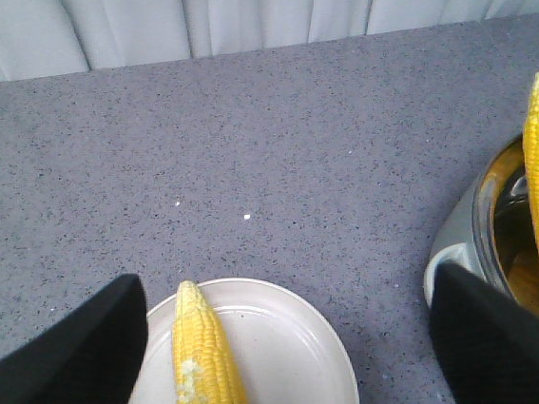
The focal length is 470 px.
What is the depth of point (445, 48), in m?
0.641
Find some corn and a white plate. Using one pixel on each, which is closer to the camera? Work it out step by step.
Corn: pixel (213, 401), depth ≈ 33.3 cm
White plate: pixel (291, 355), depth ≈ 39.1 cm
Comparison: 33.3 < 39.1
Closer to the camera: corn
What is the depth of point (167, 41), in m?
0.593
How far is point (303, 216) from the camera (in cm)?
47.9
